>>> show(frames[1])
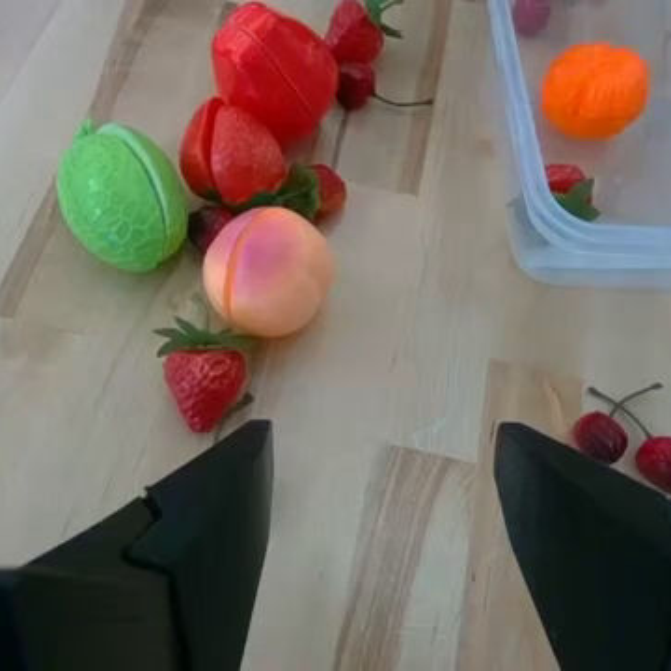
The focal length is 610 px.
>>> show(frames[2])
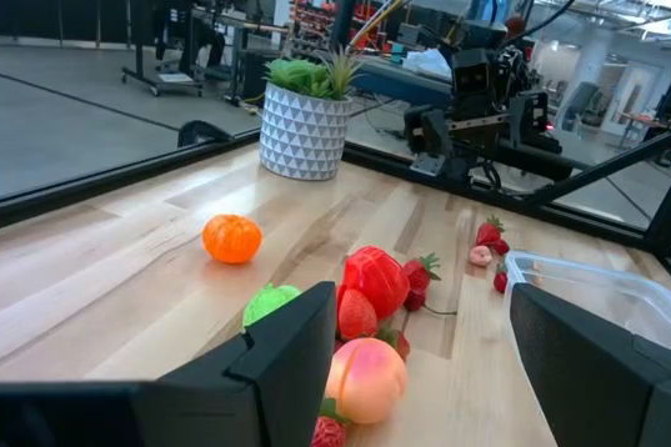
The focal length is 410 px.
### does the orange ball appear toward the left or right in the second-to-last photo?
Right

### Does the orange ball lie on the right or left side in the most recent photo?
Left

